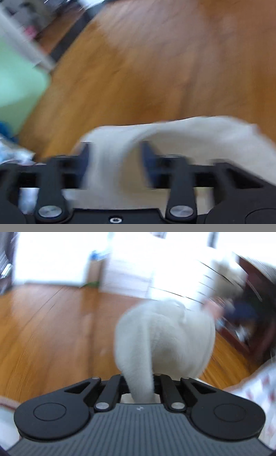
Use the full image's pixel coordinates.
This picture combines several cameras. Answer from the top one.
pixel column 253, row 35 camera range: 523mm.
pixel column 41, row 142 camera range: 706mm.
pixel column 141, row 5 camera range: 1076mm.
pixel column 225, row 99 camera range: 453mm.
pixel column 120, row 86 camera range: 679mm.
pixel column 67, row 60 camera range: 1075mm.
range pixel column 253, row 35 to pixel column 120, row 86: 422mm.
